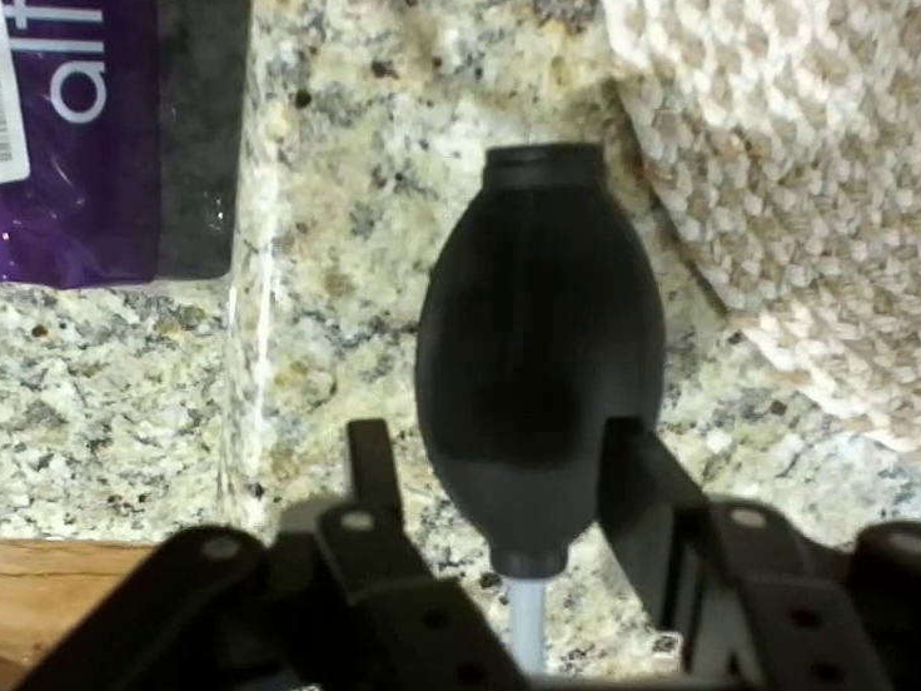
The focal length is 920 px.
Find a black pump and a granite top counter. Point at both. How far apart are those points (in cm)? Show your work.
Black pump: at (541, 328), depth ≈ 17.9 cm
Granite top counter: at (322, 353), depth ≈ 24.6 cm
Offset in the image plane ≈ 4.4 cm
Depth offset = 24.6 − 17.9 = 6.7 cm
Distance = √(offset in the image plane² + depth offset²) = √(4.4² + 6.7²) = 8.0 cm
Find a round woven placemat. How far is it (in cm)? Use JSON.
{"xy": [896, 193], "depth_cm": 24.6}
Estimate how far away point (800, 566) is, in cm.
11.7
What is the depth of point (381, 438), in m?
0.16
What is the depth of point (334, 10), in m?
0.22
